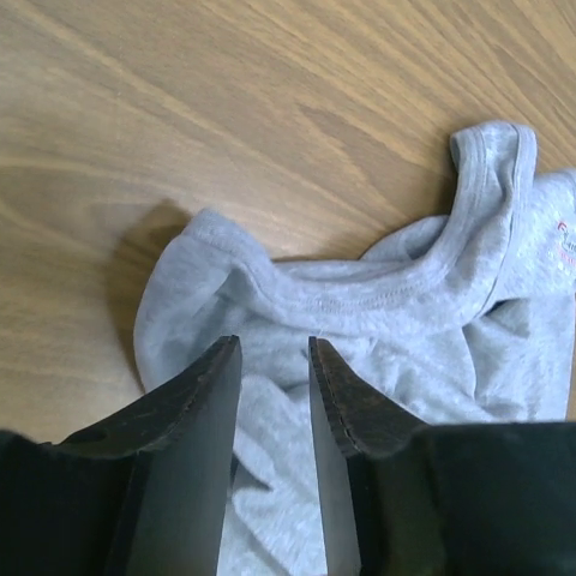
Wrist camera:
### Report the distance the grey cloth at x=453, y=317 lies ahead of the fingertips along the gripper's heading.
62 mm

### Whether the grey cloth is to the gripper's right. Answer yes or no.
yes

